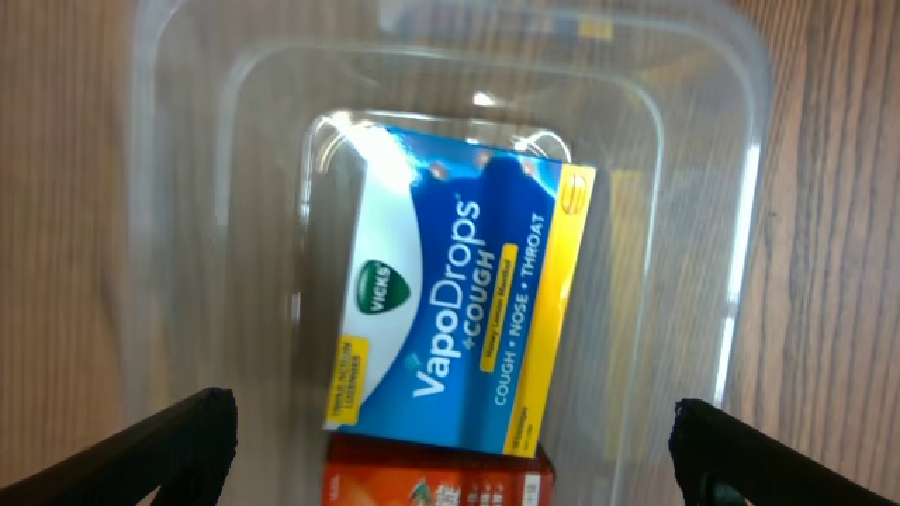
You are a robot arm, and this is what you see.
The gripper tips — how far from the container at (616, 86)?
=> 158 millimetres
